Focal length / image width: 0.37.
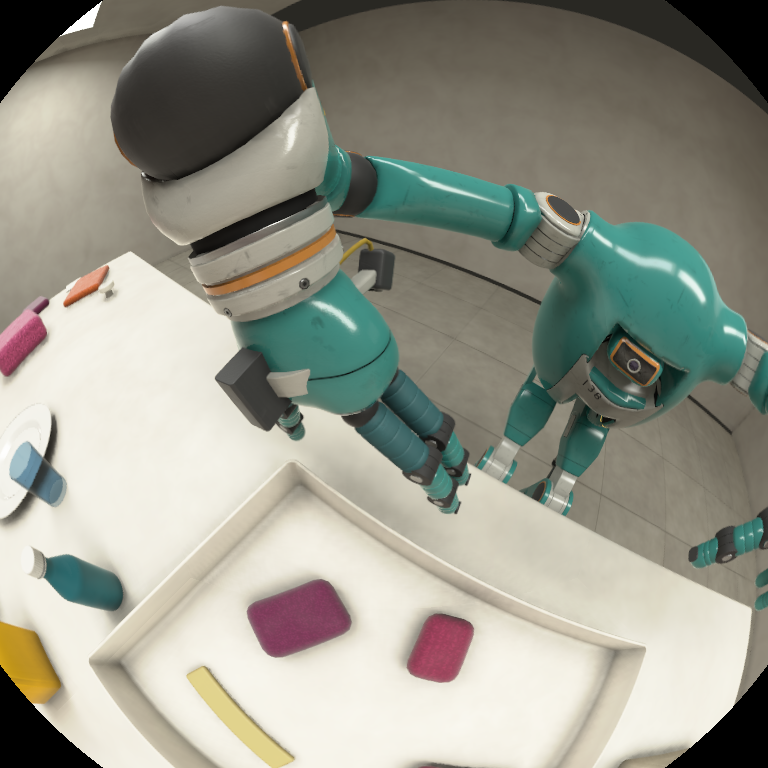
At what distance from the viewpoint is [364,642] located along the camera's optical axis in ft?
0.623

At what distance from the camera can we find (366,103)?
2146 millimetres

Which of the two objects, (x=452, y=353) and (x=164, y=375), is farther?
(x=452, y=353)

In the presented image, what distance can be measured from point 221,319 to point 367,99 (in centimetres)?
348.0

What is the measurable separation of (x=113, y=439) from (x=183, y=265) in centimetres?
330.6

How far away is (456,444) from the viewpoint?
0.167m

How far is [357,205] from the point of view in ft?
0.986

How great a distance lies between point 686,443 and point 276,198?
2.909 metres

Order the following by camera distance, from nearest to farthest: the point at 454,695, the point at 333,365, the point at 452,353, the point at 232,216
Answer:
the point at 232,216
the point at 333,365
the point at 454,695
the point at 452,353

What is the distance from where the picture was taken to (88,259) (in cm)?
176.2

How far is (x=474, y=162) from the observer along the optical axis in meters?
2.103

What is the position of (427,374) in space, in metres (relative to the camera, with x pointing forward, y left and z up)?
(1.614, -0.247, 0.054)

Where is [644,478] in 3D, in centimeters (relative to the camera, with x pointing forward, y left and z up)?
(117.5, -159.9, -58.0)

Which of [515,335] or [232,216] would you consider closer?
[232,216]

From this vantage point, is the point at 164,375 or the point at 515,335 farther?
the point at 515,335

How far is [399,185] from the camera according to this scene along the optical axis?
28.9 centimetres

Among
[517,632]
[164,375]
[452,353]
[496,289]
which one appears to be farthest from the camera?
[496,289]

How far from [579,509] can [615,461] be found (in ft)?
1.618

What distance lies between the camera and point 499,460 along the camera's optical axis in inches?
28.12

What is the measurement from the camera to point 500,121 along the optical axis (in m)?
1.689

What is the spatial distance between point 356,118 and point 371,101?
11.66 inches

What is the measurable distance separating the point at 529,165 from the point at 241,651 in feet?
10.357

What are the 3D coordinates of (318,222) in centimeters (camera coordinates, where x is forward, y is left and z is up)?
(8.4, 2.2, 5.4)
